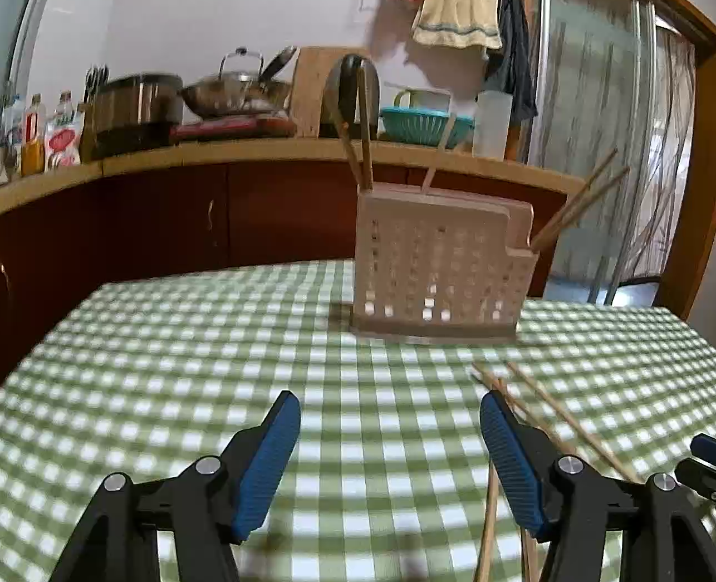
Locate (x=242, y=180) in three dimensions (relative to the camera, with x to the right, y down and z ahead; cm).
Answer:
(-23.8, -22.5, 64.8)

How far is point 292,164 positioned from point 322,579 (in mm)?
651

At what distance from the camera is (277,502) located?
173mm

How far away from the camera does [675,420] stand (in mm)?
216

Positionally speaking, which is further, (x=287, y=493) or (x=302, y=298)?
(x=302, y=298)

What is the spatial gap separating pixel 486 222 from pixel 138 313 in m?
0.404

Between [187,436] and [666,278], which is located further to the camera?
[666,278]

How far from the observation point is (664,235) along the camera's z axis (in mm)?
1499

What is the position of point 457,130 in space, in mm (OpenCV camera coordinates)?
(270, -456, 863)

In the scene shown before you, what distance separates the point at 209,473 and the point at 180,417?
197mm

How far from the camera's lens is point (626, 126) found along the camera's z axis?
46.80 inches

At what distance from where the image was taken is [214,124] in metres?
0.700

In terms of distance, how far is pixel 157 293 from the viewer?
413 mm

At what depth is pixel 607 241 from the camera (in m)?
1.438

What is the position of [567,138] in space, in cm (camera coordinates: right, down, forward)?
(98.7, -75.9, 131.7)

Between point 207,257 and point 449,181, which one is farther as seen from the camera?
point 207,257

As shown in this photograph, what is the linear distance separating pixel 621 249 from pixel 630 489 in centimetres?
185.9

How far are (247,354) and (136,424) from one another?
12.7 cm

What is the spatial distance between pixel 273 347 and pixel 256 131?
0.604 meters

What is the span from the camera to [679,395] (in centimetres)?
24.8

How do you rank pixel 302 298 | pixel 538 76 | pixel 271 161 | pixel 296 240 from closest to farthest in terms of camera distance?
pixel 302 298, pixel 271 161, pixel 296 240, pixel 538 76

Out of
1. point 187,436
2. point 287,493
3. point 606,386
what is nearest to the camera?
point 287,493

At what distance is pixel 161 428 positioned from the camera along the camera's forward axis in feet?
0.699
